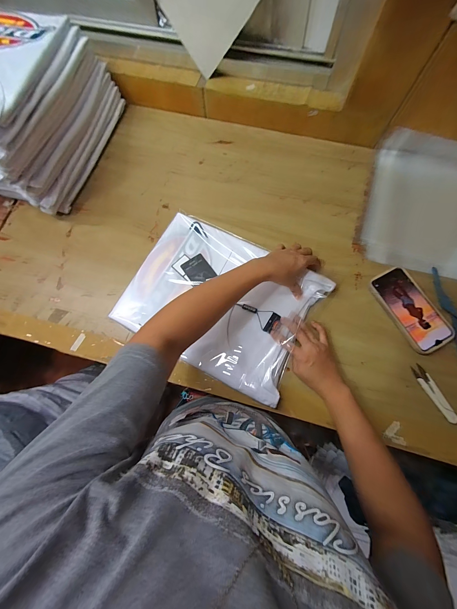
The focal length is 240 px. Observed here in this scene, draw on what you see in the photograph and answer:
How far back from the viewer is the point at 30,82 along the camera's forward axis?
1.304 feet

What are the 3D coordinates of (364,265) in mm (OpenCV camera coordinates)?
(272, -79, 486)

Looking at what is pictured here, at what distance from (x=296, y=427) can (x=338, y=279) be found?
3.345 ft

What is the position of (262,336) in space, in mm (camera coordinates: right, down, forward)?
(61, 58, 438)

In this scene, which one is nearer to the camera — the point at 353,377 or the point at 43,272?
the point at 353,377

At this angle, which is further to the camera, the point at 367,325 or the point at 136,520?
the point at 367,325

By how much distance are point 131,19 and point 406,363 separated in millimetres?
890

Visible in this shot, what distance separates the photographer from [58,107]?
458mm

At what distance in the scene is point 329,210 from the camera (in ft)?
1.717

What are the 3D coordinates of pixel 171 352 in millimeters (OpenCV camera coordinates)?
(-69, 59, 295)

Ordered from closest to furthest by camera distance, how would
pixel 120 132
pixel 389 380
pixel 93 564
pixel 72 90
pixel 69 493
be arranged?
pixel 93 564 → pixel 69 493 → pixel 389 380 → pixel 72 90 → pixel 120 132

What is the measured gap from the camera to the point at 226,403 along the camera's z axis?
45.6cm

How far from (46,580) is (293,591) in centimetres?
15.4

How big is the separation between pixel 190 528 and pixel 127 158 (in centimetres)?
67.5

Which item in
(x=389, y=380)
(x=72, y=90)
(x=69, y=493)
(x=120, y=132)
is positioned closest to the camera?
(x=69, y=493)

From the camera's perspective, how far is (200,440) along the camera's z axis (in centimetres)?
23.4

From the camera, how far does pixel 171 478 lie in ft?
0.619

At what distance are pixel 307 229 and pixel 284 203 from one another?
0.254 feet

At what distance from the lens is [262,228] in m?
0.509

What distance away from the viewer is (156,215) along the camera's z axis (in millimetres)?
530

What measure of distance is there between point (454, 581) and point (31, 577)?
36.89 inches

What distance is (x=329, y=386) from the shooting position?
38.7 cm

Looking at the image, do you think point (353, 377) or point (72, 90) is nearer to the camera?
point (353, 377)
